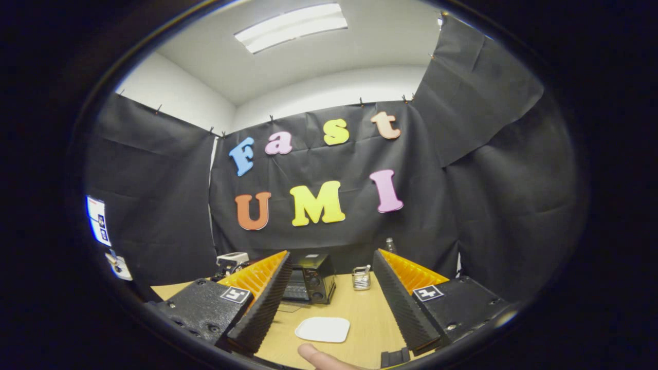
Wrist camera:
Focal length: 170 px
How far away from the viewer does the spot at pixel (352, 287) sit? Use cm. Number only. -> 61.5
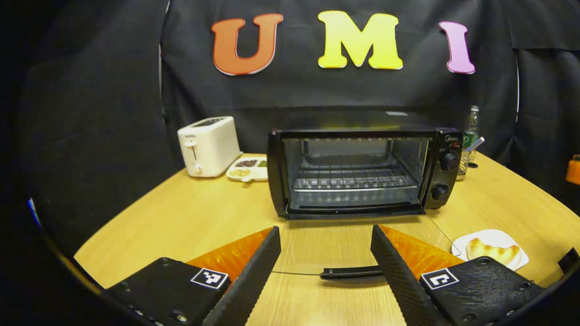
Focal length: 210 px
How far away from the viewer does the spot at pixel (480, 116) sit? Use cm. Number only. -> 62.5
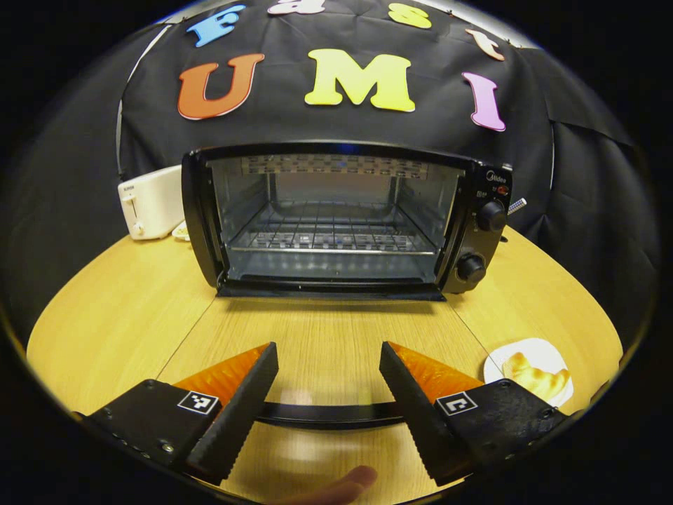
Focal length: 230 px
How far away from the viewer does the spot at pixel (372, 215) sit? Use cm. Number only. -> 40.4
